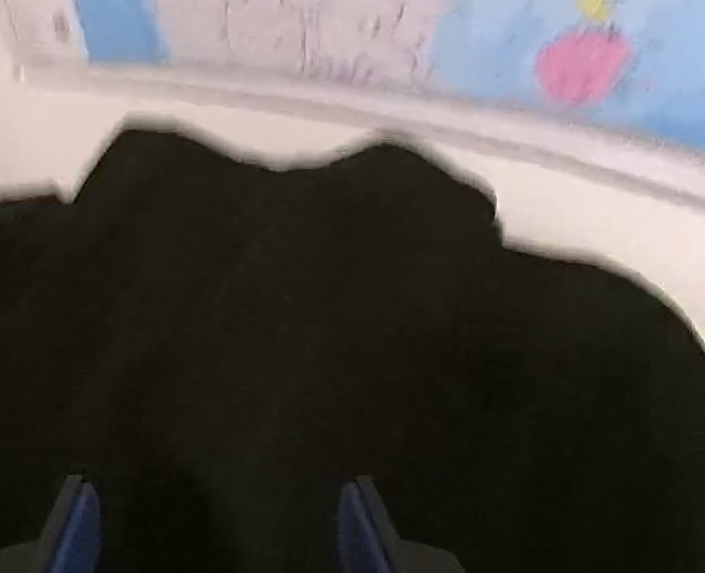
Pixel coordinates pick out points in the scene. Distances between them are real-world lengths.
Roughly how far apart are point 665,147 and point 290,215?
127mm

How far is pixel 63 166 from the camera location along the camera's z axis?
53.6 centimetres

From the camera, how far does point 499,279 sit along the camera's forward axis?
0.679 ft

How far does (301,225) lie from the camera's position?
8.10 inches

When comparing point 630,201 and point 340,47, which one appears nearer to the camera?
point 630,201

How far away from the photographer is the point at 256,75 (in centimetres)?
31.8

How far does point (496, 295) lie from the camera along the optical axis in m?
0.200

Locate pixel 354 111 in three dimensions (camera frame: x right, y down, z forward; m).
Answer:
(0.002, -0.077, 0.287)

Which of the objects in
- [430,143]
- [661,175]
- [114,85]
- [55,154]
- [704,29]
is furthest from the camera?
[55,154]

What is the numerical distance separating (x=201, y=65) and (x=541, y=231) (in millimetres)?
202

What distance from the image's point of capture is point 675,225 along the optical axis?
212 mm

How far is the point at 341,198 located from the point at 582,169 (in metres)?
0.090

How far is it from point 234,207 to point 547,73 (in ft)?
0.404

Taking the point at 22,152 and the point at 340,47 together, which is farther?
the point at 22,152

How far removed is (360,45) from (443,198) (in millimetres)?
96

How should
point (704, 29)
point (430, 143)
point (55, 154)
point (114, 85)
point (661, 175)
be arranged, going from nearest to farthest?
1. point (704, 29)
2. point (661, 175)
3. point (430, 143)
4. point (114, 85)
5. point (55, 154)

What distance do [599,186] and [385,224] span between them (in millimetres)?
85

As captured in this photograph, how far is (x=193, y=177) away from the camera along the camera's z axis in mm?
262

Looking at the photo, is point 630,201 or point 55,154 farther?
point 55,154

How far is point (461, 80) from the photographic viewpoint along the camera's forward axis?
0.797ft

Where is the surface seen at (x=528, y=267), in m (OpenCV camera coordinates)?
(0.058, -0.007, 0.215)

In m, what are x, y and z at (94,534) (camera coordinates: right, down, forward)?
(-0.041, 0.041, 0.098)

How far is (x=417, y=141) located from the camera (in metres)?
0.273
